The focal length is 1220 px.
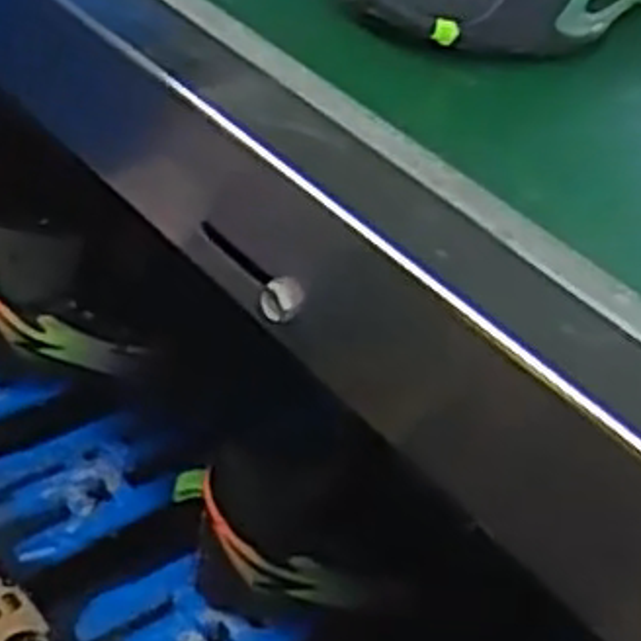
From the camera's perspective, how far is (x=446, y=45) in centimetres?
50.8

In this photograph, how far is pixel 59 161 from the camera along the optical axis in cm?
99.4

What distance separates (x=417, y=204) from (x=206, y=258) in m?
0.113

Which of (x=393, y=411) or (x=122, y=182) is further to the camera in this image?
(x=122, y=182)

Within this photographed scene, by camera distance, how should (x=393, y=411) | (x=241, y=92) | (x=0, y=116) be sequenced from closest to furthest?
(x=393, y=411) → (x=241, y=92) → (x=0, y=116)

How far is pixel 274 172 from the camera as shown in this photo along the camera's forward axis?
449mm

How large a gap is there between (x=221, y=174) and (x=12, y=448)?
48.0cm

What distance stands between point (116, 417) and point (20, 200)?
23.8 centimetres

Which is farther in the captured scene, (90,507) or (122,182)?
(90,507)

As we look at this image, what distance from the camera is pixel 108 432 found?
0.887m

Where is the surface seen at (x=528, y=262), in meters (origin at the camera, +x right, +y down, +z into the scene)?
(0.069, -0.019, 0.406)

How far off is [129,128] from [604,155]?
19.9 centimetres

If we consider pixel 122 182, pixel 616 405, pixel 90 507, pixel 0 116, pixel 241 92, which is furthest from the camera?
pixel 0 116

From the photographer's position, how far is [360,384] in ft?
1.440

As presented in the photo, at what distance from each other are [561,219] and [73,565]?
48.5 centimetres

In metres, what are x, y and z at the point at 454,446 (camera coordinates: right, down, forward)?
(0.045, 0.042, 0.415)

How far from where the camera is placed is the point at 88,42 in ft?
1.697

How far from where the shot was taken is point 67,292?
35.29 inches

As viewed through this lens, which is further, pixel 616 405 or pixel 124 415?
pixel 124 415

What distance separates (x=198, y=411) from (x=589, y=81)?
44.9 cm

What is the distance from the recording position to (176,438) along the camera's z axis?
0.886 m

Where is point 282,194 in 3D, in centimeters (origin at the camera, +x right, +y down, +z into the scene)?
(-1.4, -4.7, 45.1)

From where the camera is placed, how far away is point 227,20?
0.526m
